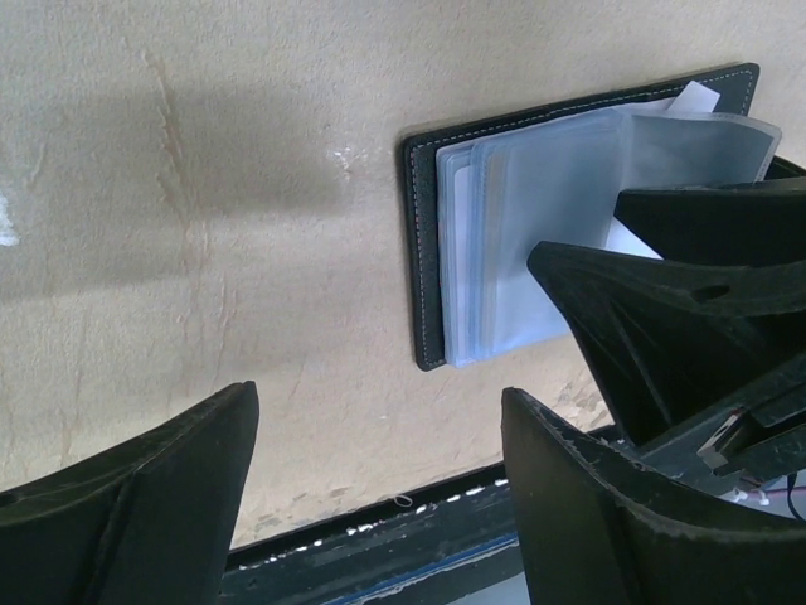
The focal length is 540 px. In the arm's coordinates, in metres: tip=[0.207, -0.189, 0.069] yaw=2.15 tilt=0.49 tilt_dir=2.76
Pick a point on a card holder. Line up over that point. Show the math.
Card holder: pixel (733, 81)
Where the gripper would land: (313, 287)
Gap right in the picture ≈ 0.176 m
Gap up in the picture ≈ 0.061 m
Picture right, in the arm's axes = (cos(yaw), sin(yaw)) = (cos(2.15), sin(2.15)) = (-0.547, 0.837)
Picture up, in the arm's axes = (-sin(yaw), cos(yaw)) = (-0.837, -0.547)
Move = gap right * picture right + gap up * picture up = 0.176 * (-0.547, 0.837) + 0.061 * (-0.837, -0.547) = (-0.147, 0.114) m
Target = tip + move = (0.207, -0.189) + (-0.147, 0.114) = (0.060, -0.075) m
Length of the move = sqrt((-0.147)^2 + 0.114^2) = 0.186 m
Lined up before the move (within 0.02 m)? 0.186 >= 0.02, so no
